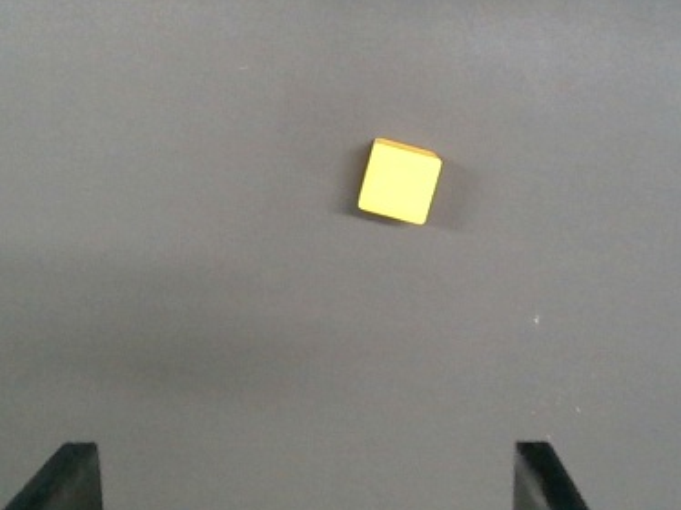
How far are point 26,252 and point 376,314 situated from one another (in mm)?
295

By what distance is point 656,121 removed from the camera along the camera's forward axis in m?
0.540

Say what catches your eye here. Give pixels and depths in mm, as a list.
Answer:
- block [403,181]: 508 mm

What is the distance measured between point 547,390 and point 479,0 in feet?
1.051

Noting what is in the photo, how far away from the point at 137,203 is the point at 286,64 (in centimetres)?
16.5

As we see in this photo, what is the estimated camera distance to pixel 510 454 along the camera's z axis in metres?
0.609

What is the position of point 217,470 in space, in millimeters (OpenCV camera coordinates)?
(-107, 187, 623)

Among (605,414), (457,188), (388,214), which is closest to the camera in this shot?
(388,214)

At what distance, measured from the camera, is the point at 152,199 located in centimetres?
57.0

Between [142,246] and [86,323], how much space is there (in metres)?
0.085

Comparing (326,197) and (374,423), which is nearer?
(326,197)

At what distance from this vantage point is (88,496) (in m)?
0.150

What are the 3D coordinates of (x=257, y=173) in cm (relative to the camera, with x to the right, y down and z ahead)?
(-6.6, -6.5, 56.1)

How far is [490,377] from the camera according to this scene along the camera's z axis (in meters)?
0.593

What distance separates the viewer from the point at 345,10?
530mm

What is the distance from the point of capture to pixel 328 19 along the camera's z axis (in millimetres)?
532

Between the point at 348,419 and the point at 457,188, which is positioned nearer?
the point at 457,188

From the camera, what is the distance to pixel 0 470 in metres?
0.632
